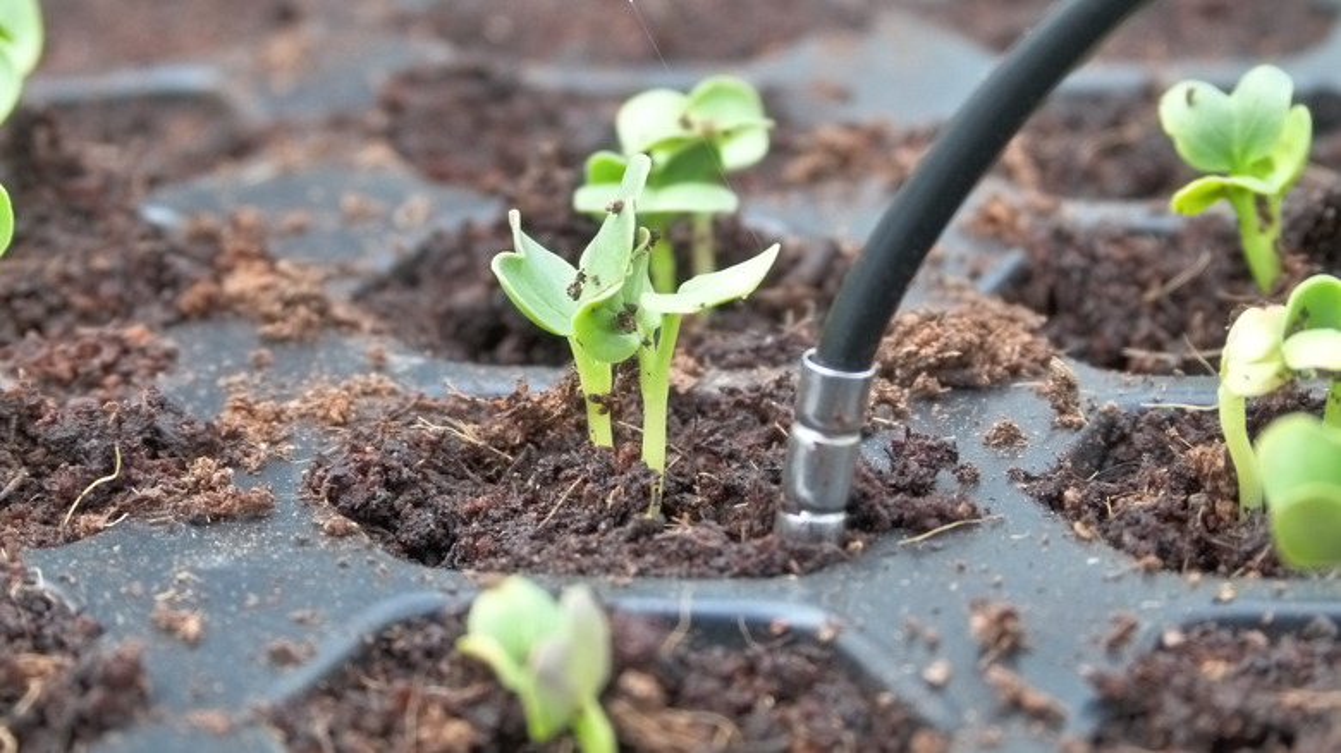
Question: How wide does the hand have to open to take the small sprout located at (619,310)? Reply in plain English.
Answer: roughly 1.7 cm

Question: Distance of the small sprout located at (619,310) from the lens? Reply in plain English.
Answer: Around 16.8 cm.

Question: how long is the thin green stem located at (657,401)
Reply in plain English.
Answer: I'd guess 1.4 cm.

